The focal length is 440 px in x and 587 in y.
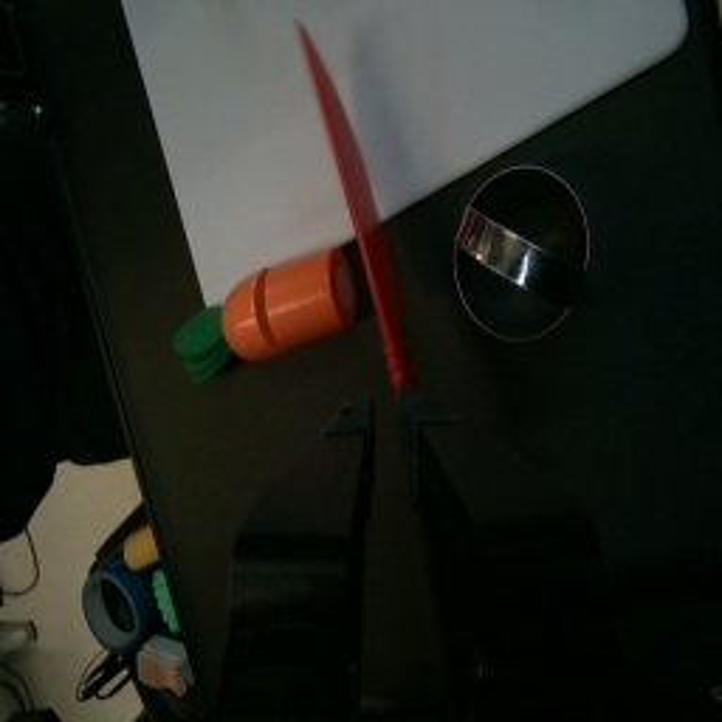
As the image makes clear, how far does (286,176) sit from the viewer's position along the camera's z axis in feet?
0.819

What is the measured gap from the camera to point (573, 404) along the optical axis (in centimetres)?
21.0

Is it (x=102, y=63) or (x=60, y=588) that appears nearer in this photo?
(x=102, y=63)

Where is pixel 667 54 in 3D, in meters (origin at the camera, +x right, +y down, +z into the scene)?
(0.125, -0.095, 0.180)

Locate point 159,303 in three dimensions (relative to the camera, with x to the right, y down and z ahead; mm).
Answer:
(-138, -30, 297)

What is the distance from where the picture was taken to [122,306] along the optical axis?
31.0 cm

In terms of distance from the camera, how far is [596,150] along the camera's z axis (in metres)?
0.195

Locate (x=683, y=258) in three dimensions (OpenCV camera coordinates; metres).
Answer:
(0.137, -0.033, 0.186)

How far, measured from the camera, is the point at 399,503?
9.87 inches

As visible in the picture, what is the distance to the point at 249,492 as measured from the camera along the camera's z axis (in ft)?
0.948

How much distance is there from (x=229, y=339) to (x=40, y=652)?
171.7 centimetres

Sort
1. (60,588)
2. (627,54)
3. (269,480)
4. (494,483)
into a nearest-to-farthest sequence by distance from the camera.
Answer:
1. (494,483)
2. (627,54)
3. (269,480)
4. (60,588)

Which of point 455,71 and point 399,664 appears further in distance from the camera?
point 399,664

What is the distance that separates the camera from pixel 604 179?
196mm

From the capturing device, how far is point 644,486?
0.203 m

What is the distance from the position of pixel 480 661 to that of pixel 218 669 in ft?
0.996

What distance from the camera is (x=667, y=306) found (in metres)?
0.191

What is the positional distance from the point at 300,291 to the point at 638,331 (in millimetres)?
160

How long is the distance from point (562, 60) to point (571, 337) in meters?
0.092

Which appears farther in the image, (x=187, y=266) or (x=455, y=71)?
(x=187, y=266)

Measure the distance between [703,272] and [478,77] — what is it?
0.117 metres

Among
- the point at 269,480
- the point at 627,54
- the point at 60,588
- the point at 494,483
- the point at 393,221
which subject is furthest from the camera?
the point at 60,588

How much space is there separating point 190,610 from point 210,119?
0.839 feet
